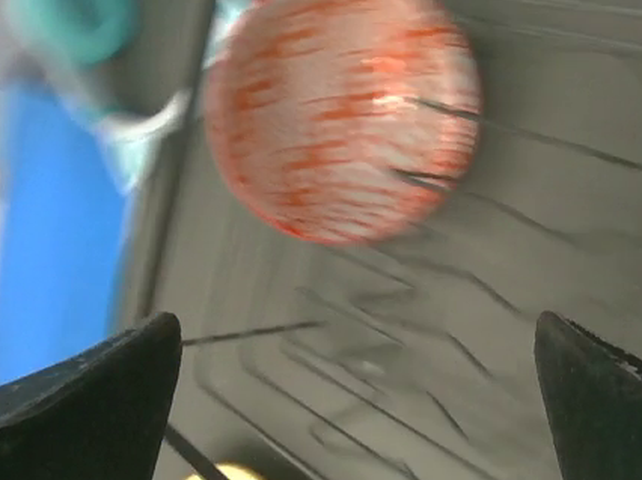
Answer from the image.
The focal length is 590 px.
- How much is the distance from the surface at <582, 27> to the surface at <207, 146> (mm)? Just the number.
= 263
- Need the farther of the surface at <457, 449> and the surface at <207, 146> from the camera.
= surface at <207, 146>
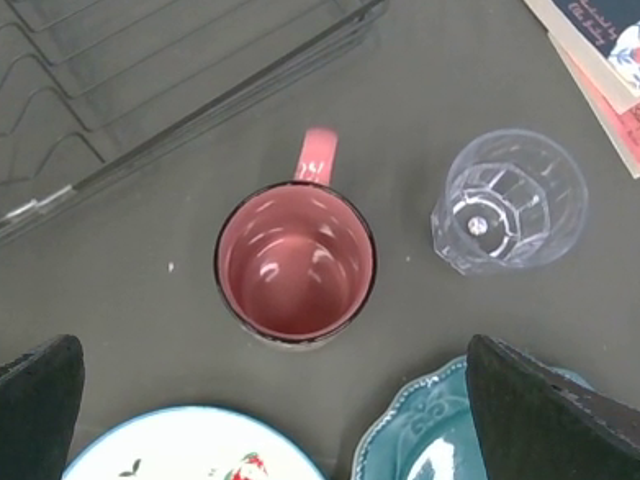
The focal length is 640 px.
- How much is the distance from the surface at <197, 449> to the surface at <629, 166> (mm)? Just the number.
= 368
- Need the farther of the surface at <563, 244> and the surface at <87, 23> from the camera.
= surface at <87, 23>
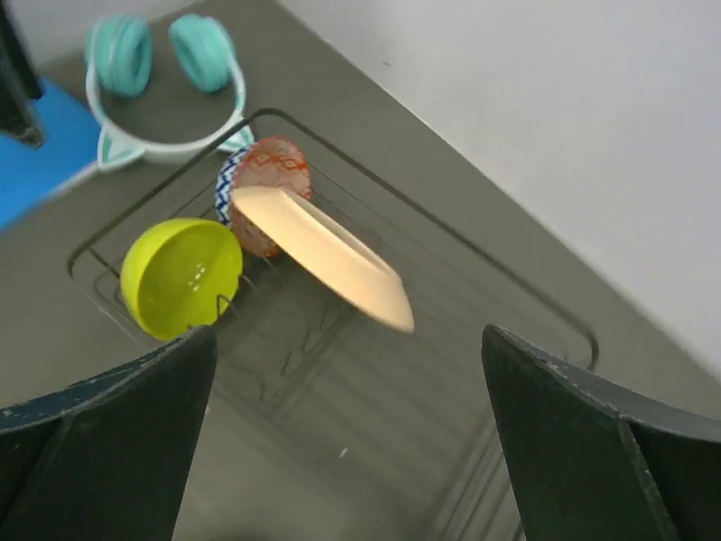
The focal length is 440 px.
- How much is the distance from the surface at <584, 149> to the surface at <366, 360> (mm)? Just the number.
= 349
- Need the farther of the surface at <160, 382> and the surface at <366, 360> from the camera.
= surface at <366, 360>
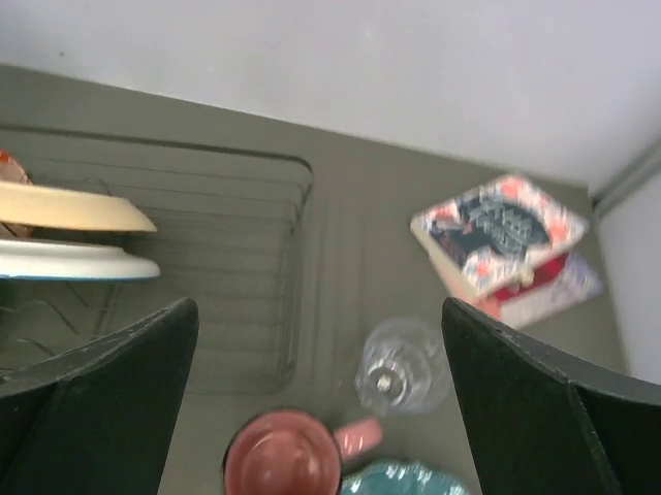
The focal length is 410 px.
- How much is the distance from the surface at <328, 100> to the surface at <312, 45> (mm)? Just the number.
= 86
- Need the farther of the surface at <475, 158> and the surface at <644, 72> from the camera.
= surface at <475, 158>
